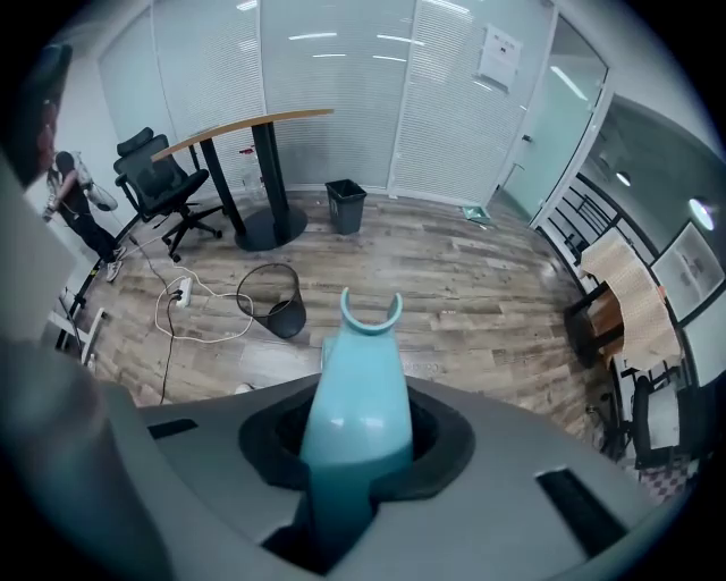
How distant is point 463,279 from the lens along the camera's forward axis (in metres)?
0.99

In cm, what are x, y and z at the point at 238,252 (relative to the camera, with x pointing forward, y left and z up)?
(100.5, 80.6, 23.9)

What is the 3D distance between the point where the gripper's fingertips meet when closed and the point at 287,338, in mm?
715

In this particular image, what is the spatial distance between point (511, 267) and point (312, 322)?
1515 mm

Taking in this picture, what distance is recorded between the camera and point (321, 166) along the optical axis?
4.409 feet

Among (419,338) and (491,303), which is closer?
(419,338)

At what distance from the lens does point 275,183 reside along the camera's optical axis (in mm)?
782

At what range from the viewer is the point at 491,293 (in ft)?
3.12

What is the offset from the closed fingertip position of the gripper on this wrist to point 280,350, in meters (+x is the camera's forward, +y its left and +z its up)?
(0.587, 0.336, -0.220)

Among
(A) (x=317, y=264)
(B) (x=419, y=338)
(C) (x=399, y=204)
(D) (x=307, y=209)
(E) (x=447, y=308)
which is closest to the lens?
(B) (x=419, y=338)

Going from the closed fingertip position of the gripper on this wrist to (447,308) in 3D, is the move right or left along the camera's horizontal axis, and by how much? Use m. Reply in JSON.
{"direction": "right", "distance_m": 0.488}

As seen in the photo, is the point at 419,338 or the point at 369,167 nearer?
the point at 419,338

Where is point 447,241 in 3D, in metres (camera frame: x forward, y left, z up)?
(1.196, -0.671, 0.356)

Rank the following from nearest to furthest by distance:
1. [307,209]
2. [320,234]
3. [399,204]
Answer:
[320,234], [307,209], [399,204]

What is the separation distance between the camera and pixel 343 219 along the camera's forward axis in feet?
3.40

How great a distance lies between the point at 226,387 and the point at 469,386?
107.3cm

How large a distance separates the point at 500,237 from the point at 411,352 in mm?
1484

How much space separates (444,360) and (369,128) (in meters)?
1.67

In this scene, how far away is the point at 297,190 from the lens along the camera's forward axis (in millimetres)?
1514

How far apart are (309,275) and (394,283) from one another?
1.558 feet

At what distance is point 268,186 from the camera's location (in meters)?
0.78

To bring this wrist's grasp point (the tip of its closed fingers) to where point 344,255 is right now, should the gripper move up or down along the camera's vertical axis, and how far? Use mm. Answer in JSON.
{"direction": "up", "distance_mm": 249}

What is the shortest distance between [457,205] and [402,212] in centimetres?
73.8

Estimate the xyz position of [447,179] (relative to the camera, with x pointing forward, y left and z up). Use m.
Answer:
(1.370, -0.840, 1.028)

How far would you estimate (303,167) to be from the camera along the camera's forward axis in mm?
1344

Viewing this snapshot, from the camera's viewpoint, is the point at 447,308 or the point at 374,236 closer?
the point at 447,308

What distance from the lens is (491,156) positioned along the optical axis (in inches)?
43.35
